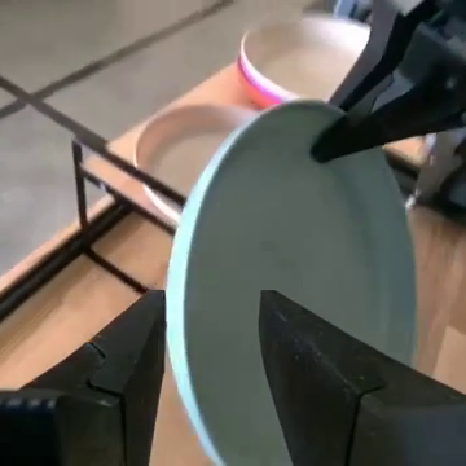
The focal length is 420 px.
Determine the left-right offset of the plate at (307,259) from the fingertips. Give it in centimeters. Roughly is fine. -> right 6 centimeters
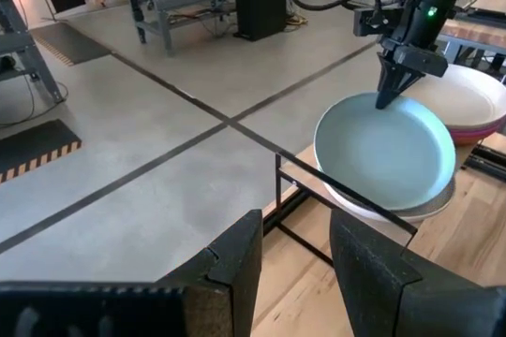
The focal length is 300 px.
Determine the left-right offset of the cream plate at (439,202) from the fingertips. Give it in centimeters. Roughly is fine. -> right 20 centimeters
